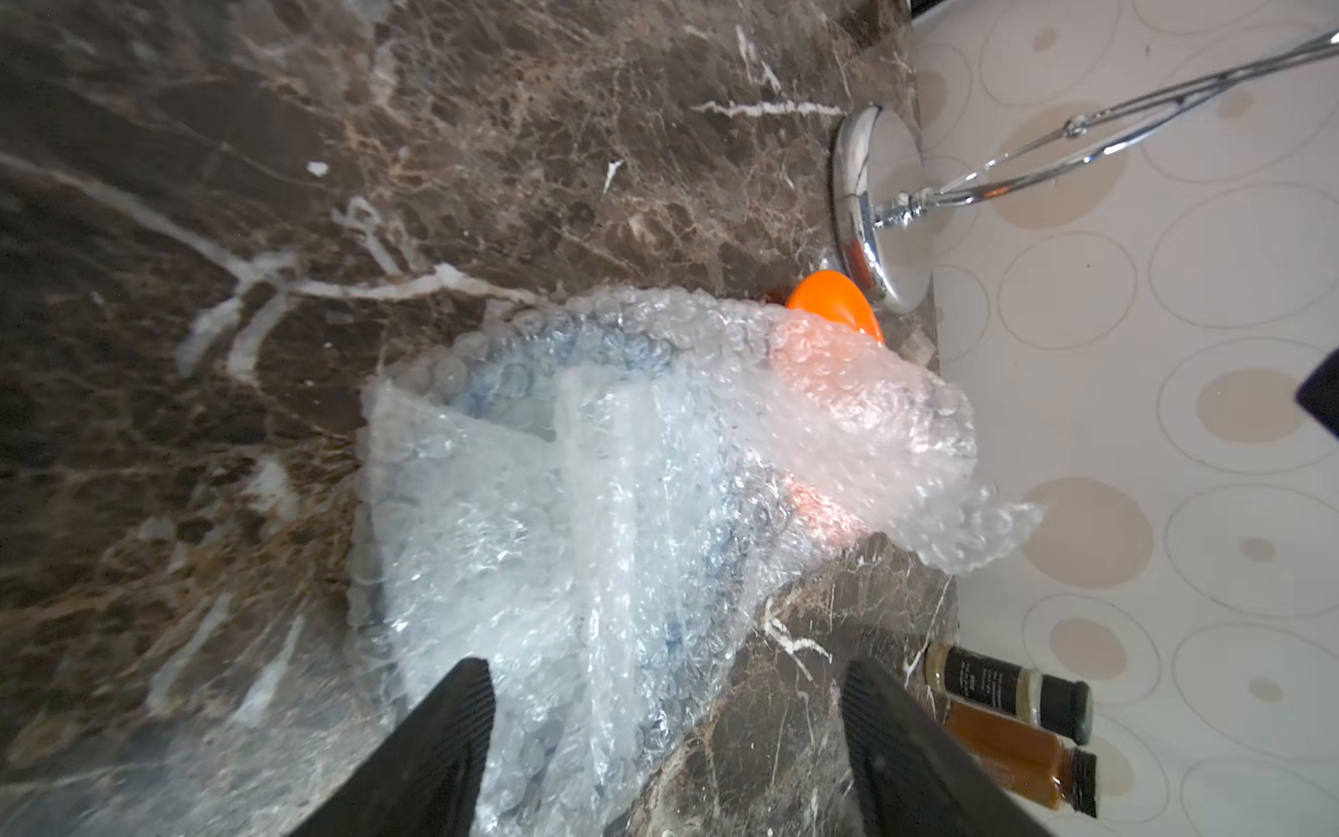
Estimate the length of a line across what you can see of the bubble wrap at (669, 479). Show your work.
Actual size ~ 19.1 cm
Edge pixels: (369, 686), (872, 341)
Apparent size = sqrt((872 - 369)**2 + (686 - 341)**2) = 610 px
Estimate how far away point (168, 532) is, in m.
0.10
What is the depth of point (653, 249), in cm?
20.5
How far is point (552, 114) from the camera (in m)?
0.17
